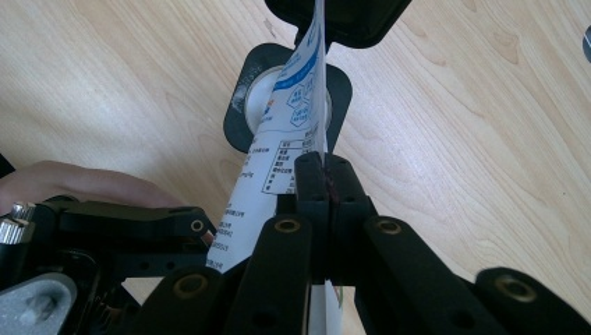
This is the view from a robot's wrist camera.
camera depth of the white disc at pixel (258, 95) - 196 mm
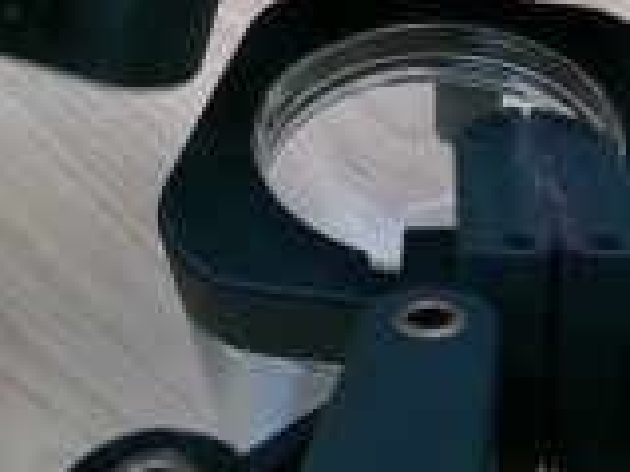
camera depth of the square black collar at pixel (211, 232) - 119 mm
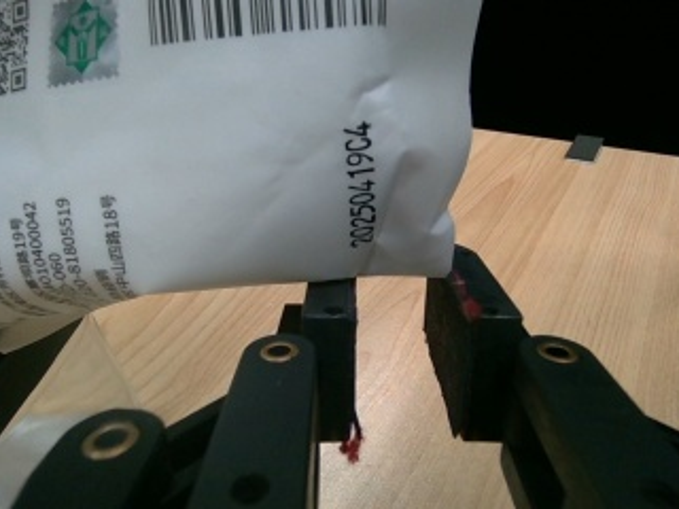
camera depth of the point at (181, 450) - 63 mm
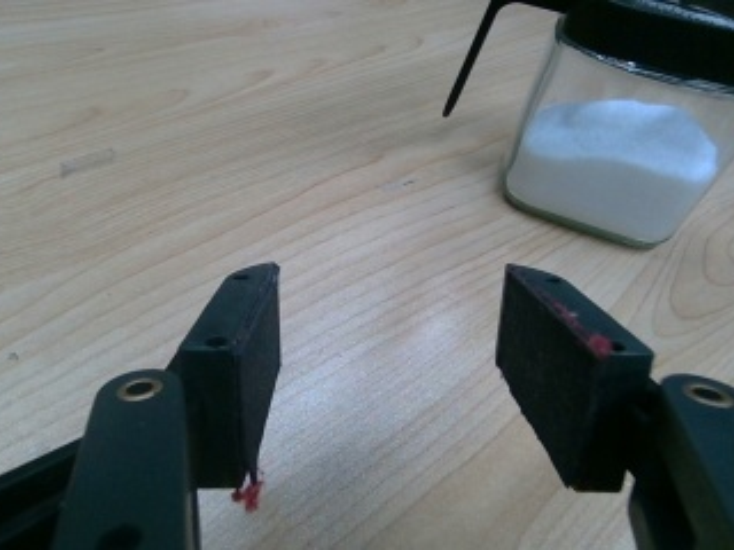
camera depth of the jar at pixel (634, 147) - 179 mm
